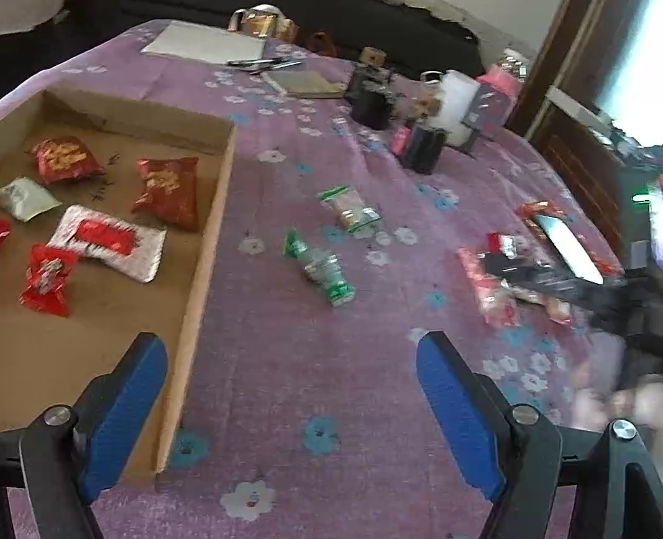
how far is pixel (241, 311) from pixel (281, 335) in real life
The distance is about 2.9 cm.
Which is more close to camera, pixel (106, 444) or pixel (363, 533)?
I'd say pixel (106, 444).
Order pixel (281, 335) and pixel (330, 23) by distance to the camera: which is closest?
Pixel (281, 335) is closer.
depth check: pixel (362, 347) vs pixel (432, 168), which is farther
Pixel (432, 168) sits farther back.
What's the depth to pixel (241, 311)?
Somewhere near 23.3 cm.
